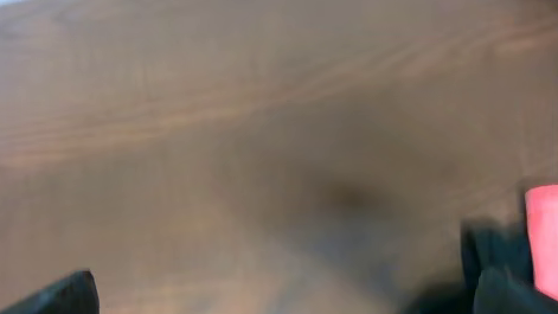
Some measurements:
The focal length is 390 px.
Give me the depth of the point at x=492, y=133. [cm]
36.9 centimetres
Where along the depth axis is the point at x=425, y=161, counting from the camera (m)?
0.363 metres
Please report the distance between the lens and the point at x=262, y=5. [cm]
50.1 centimetres
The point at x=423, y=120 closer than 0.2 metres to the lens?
No
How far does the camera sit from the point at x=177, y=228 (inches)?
14.3 inches
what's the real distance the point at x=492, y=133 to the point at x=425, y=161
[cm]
7.3 centimetres
